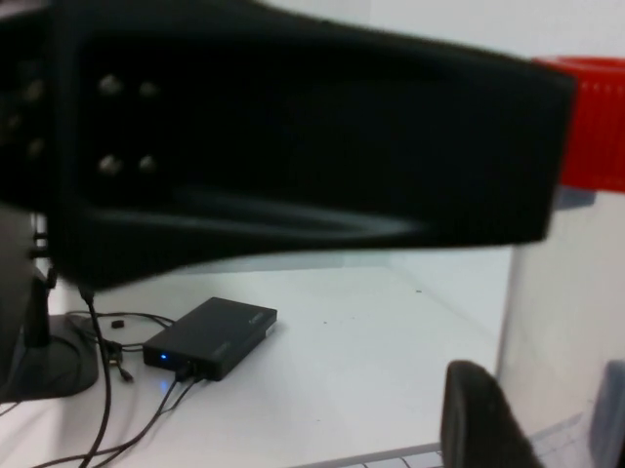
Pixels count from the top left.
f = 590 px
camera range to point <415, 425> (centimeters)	58.9
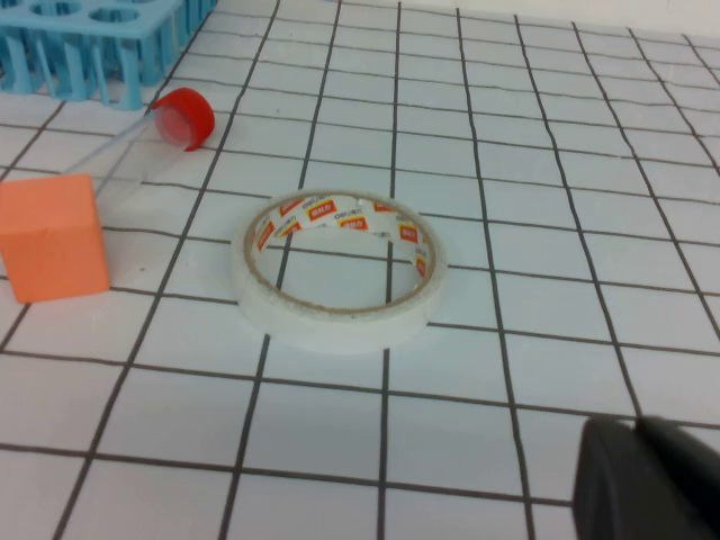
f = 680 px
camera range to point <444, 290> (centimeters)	32.1
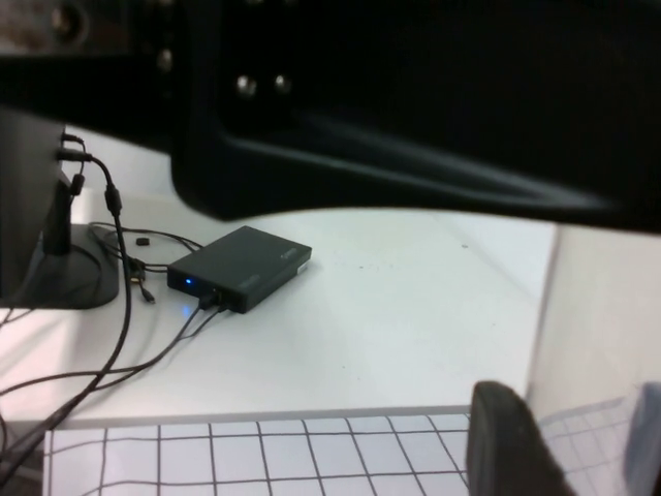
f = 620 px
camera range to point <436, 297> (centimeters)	76.2
